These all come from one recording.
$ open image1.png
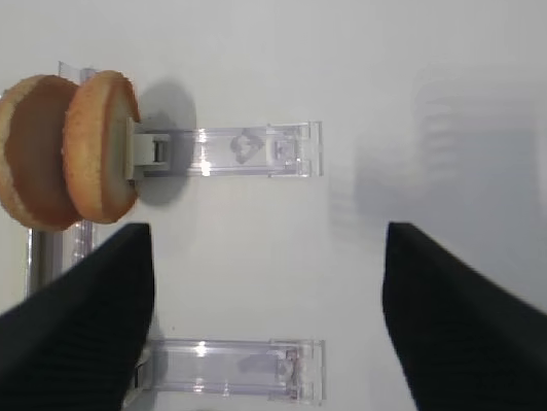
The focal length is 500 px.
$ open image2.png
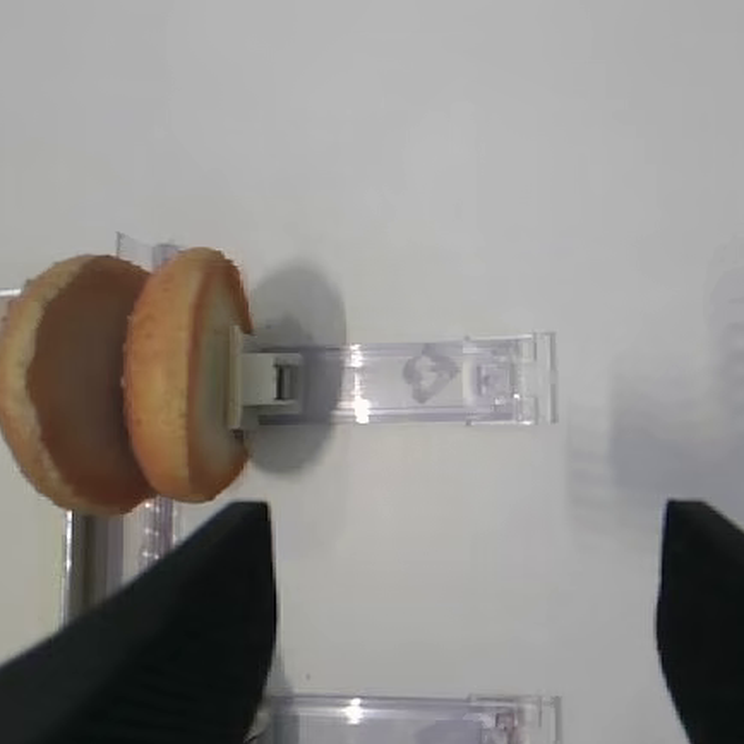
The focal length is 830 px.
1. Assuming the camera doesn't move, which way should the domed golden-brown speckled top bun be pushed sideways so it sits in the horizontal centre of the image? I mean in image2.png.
Right
